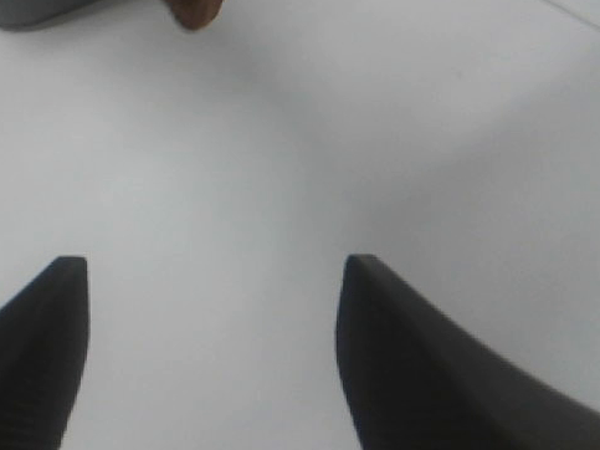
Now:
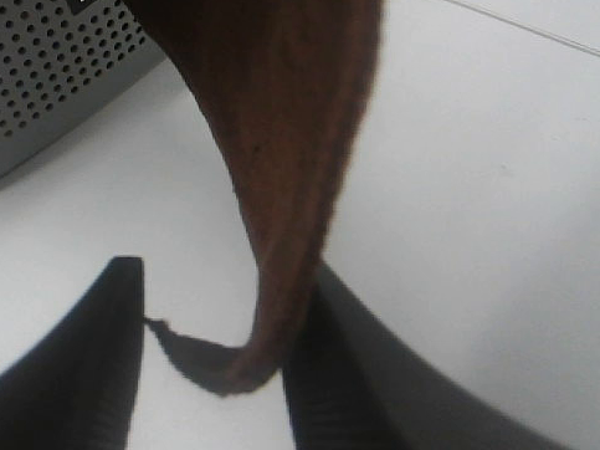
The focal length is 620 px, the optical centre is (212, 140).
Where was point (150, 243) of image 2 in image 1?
[167, 82]
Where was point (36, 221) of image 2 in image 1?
[78, 53]
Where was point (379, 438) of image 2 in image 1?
on the gripper
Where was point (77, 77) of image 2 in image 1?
out of view
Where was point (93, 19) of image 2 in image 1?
out of view
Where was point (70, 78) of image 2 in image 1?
out of view
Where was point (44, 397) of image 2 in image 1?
on the gripper
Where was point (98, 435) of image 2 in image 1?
on the gripper
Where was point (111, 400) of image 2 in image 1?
on the gripper
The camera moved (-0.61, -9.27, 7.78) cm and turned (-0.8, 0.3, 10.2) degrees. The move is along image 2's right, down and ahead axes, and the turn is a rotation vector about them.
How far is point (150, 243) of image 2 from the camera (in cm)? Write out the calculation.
In image 1: (167, 82)
Lens distortion: small
Without the rotation = (167, 82) rotated by (0.8, -0.3, -10.2) degrees = (153, 82)
Shift in y = 82 − 243 = -161 px
Pixels from centre = 82 − 140 = -58 px
Depth = (focal length × move down − pixels from centre × move ahead) ÷ shift = (620 × (-9.27) − (-58) × 7.78) ÷ (-161) = (-5747.4 − (-451.24)) ÷ (-161) = -5296.16 ÷ (-161) = 32.9 cm
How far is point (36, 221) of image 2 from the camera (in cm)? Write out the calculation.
In image 1: (78, 53)
Lens distortion: small
Without the rotation = (78, 53) rotated by (0.8, -0.3, -10.2) degrees = (60, 70)
Shift in y = 70 − 221 = -151 px
Pixels from centre = 70 − 140 = -70 px
Depth = (focal length × move down − pixels from centre × move ahead) ÷ shift = (620 × (-9.27) − (-70) × 7.78) ÷ (-151) = (-5747.4 − (-544.6)) ÷ (-151) = -5202.8 ÷ (-151) = 34.5 cm
